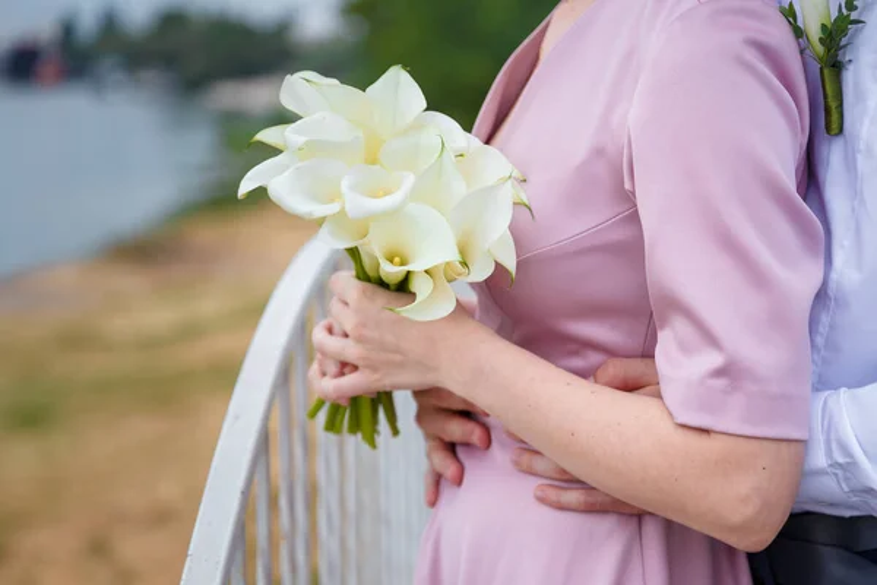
> The white calla lily bouquet — how wide is it in reality?
184 millimetres.
> I'm trying to figure out if the bouquet stem bundle or the white calla lily bouquet is closer to the camera. Which?
The white calla lily bouquet.
> Tell me the actual length of the bouquet stem bundle.
157 millimetres.
> Hey, how wide's the bouquet stem bundle?
62 millimetres.
> What's the distance between the white calla lily bouquet at pixel (390,198) and the bouquet stem bundle at pixel (360,405)?
291 millimetres.
